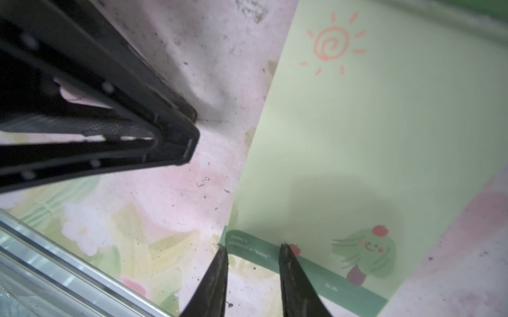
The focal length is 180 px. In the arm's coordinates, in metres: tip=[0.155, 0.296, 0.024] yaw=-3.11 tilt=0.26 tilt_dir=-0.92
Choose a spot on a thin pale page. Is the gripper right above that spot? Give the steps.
Thin pale page: pixel (420, 134)
Going straight down, the gripper lands at: (253, 253)
Gap right in the picture ~ 0.065 m
Gap up in the picture ~ 0.064 m
Picture right, in the arm's axes = (cos(yaw), sin(yaw)) = (cos(-3.11), sin(-3.11)) = (-1.000, -0.032)
Picture up, in the arm's axes = (-sin(yaw), cos(yaw)) = (0.032, -1.000)
Move = gap right * picture right + gap up * picture up = 0.065 * (-1.000, -0.032) + 0.064 * (0.032, -1.000) = (-0.063, -0.066) m
New position = tip + move = (0.155, 0.296) + (-0.063, -0.066) = (0.092, 0.230) m
Length of the move = sqrt((-0.063)**2 + (-0.066)**2) = 0.091 m
Lined up (within 0.02 m)? 0.091 >= 0.02, so no
